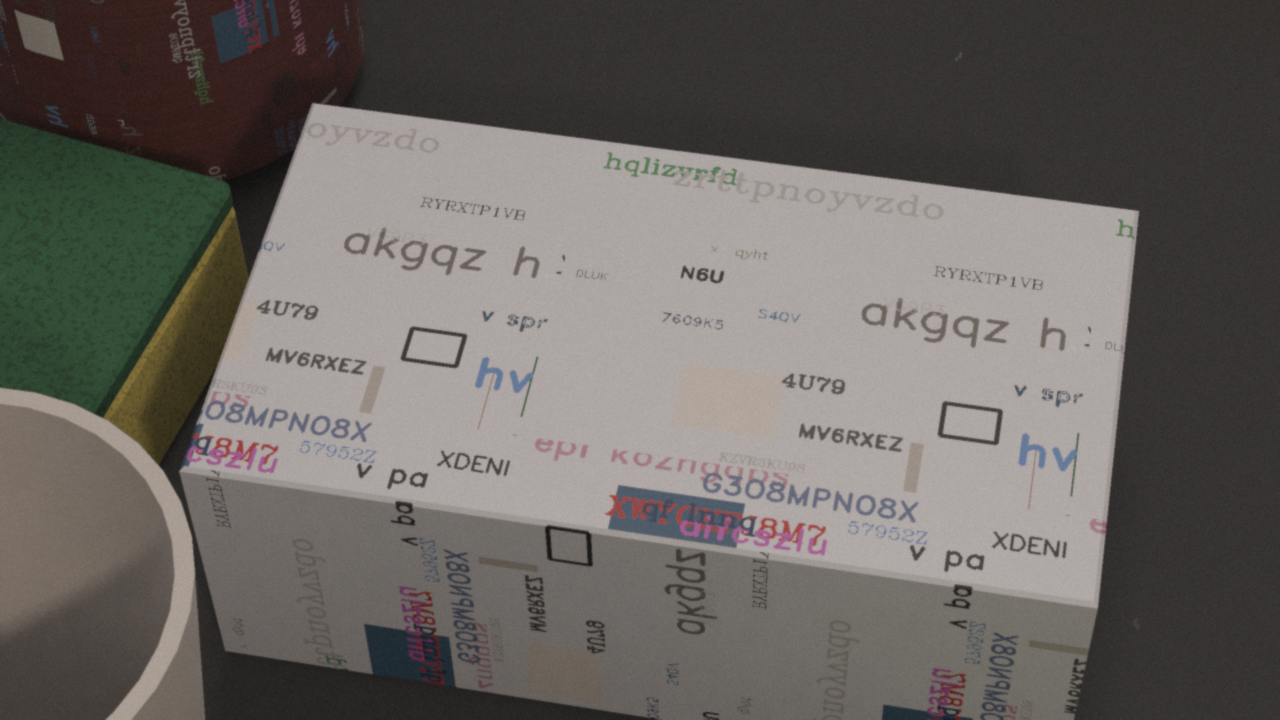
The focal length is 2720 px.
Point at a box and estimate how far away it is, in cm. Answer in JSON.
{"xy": [664, 429], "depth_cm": 48.7}
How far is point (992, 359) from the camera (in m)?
0.496
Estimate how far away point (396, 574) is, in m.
0.498
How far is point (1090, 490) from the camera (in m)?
0.478
